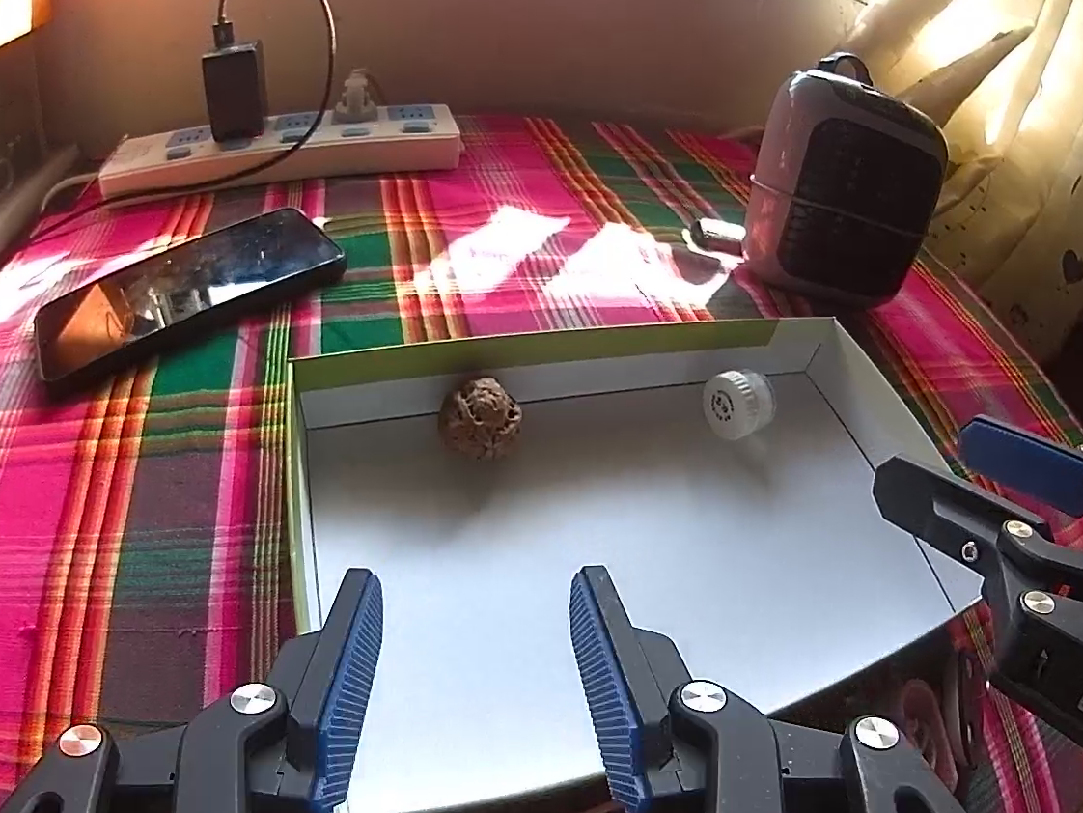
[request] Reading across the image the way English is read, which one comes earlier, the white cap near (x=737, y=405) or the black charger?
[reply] The black charger
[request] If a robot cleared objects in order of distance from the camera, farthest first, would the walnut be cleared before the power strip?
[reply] No
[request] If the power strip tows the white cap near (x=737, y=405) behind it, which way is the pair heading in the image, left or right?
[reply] Left
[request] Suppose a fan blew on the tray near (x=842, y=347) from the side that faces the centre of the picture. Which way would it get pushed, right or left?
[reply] Right
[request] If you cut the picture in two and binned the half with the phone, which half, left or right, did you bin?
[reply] Left
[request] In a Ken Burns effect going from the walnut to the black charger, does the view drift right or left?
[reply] Left
